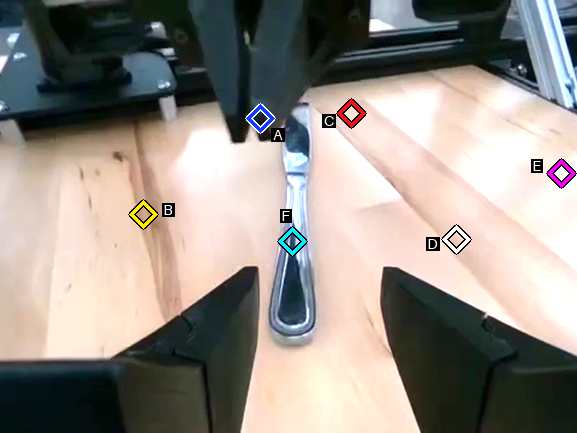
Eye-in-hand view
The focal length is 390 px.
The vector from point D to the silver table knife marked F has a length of 0.082 metres.
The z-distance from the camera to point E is 0.241 metres.
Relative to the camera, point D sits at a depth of 0.195 metres.
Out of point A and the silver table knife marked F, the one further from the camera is the silver table knife marked F.
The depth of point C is 0.302 metres.
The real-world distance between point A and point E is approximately 0.230 metres.
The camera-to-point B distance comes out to 0.206 metres.
